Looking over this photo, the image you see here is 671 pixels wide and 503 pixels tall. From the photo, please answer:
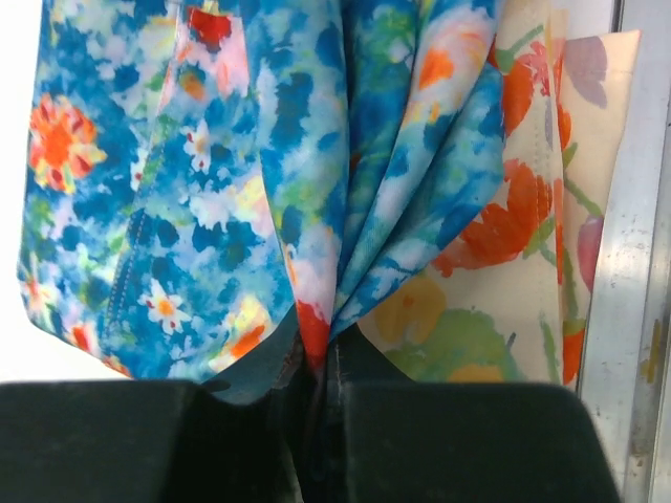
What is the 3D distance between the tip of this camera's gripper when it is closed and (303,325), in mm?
47

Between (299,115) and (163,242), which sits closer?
(299,115)

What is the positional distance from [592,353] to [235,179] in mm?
158

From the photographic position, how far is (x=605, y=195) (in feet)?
0.48

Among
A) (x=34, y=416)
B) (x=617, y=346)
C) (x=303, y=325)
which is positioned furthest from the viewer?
(x=617, y=346)

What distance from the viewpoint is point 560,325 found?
137mm

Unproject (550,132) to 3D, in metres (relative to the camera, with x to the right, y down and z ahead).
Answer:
(0.070, -0.040, 0.135)

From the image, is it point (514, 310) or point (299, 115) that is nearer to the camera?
point (299, 115)

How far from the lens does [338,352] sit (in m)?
0.10

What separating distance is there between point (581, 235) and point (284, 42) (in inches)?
4.66

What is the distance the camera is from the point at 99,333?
16.6cm

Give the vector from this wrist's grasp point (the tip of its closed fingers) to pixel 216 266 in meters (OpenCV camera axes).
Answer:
(-0.039, -0.015, 0.003)

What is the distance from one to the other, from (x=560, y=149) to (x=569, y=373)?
7.8 cm

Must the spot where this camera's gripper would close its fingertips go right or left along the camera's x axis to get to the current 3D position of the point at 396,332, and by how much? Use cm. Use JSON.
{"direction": "right", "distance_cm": 2.5}

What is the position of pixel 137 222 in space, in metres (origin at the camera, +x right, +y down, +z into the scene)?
(-0.079, -0.013, 0.163)

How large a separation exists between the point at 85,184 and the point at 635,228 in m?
0.22

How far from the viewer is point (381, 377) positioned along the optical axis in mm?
79

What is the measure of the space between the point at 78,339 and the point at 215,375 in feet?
0.42

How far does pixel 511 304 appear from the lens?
13.6 cm

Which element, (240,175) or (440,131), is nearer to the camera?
(440,131)

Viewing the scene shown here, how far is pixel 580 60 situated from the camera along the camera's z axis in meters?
0.15

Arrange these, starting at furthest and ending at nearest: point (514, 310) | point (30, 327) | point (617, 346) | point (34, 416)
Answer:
1. point (30, 327)
2. point (617, 346)
3. point (514, 310)
4. point (34, 416)

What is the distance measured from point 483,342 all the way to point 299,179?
0.08m

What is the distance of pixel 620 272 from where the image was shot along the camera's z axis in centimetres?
16.5

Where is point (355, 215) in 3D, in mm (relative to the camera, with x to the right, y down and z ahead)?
(5, -11, 112)

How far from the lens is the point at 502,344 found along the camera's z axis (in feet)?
0.45

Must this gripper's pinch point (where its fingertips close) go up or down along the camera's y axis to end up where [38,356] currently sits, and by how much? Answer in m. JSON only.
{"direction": "down", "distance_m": 0.048}
